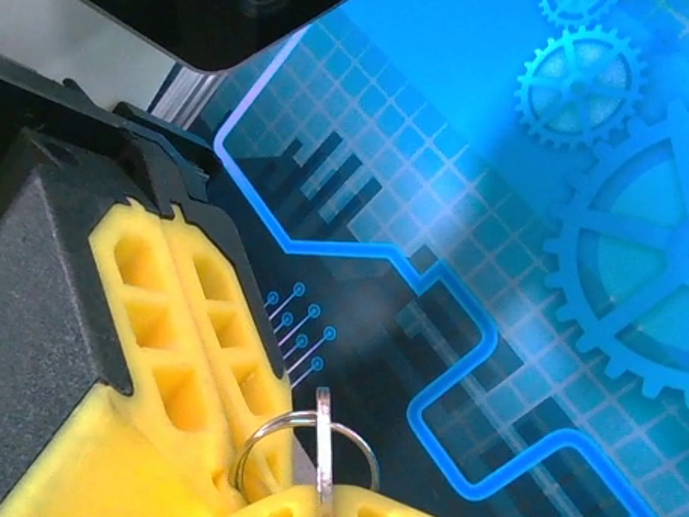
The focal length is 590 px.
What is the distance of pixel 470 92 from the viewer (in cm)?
68.8

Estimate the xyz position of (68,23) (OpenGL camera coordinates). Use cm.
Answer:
(-5.2, 4.4, -11.1)

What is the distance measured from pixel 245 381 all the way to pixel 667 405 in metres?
0.567

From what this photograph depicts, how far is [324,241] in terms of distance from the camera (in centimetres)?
76.5

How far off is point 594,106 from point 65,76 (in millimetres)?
603

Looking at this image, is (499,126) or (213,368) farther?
(499,126)

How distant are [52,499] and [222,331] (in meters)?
0.044

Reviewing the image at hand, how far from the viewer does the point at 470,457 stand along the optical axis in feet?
2.118

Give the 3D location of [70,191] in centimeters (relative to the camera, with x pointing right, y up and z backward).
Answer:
(-4.2, 1.0, -8.9)

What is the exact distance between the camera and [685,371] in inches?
22.00

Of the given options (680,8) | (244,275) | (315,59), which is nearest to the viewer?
(244,275)

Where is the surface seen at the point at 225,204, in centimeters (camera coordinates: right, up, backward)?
(-17.1, 7.6, -85.1)

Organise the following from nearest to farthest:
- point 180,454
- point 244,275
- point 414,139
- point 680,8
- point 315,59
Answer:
point 180,454 < point 244,275 < point 680,8 < point 414,139 < point 315,59

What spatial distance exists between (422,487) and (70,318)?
2.148ft

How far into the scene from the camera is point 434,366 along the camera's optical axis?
67.7cm

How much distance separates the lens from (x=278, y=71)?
2.705 ft

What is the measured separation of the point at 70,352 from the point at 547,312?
602 millimetres

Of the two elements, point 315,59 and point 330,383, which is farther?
point 315,59

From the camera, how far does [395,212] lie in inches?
28.37

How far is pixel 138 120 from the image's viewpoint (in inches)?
5.34

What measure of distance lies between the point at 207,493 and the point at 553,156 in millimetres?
619

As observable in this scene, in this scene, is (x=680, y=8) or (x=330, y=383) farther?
(x=330, y=383)

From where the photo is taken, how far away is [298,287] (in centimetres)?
77.8
